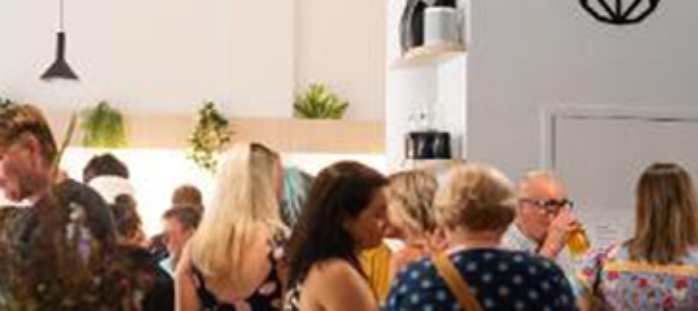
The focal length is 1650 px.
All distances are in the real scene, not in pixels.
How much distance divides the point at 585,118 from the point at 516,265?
154 inches

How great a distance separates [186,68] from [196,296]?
441 inches

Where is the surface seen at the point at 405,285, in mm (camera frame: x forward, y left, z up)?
(3555, -122, -279)

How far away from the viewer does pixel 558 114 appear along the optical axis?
735 cm

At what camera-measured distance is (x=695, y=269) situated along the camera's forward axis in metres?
4.56

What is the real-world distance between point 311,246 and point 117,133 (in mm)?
11078

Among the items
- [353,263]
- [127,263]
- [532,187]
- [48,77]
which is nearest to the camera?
[127,263]

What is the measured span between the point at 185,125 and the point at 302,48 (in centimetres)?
153

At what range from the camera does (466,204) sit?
360 cm

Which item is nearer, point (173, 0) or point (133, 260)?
point (133, 260)

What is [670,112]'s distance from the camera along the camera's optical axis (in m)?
7.43

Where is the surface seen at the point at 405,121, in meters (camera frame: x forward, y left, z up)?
(8.34, -0.29, 0.17)

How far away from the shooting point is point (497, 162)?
24.0ft

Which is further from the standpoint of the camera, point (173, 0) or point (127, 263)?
point (173, 0)

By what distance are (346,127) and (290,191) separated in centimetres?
928

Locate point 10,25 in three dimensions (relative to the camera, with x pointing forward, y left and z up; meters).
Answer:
(15.34, 3.14, 1.20)

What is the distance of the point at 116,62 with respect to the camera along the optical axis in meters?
15.5

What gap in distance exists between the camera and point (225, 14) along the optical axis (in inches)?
616

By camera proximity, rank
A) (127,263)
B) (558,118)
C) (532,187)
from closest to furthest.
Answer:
(127,263) → (532,187) → (558,118)

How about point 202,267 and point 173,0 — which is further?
point 173,0

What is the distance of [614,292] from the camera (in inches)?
182

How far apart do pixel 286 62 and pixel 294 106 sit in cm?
43

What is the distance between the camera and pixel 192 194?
21.6 ft
